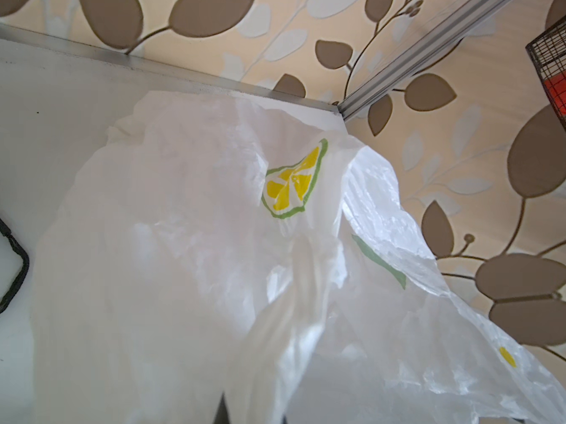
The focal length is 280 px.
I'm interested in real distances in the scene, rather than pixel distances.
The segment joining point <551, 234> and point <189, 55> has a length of 64.4 centimeters.
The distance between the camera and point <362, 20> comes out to 48.4 centimeters.
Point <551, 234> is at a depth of 51.8 centimeters.
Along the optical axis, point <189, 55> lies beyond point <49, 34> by 10.7 centimeters.
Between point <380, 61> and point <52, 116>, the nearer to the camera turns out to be point <52, 116>.
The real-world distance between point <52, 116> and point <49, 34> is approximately 11.5 centimeters.
